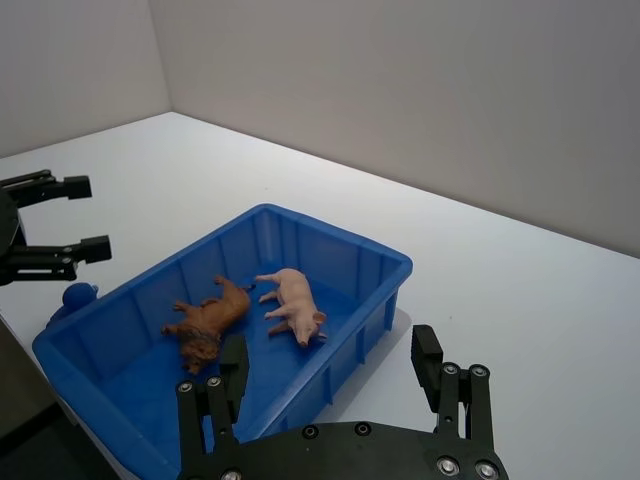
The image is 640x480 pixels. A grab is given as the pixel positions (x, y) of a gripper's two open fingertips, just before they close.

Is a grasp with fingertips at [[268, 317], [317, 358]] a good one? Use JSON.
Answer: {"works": true}

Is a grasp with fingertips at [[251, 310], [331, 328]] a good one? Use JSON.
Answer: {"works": false, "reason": "blocked"}

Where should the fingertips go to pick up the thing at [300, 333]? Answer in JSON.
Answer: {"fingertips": [[261, 306], [333, 322]]}

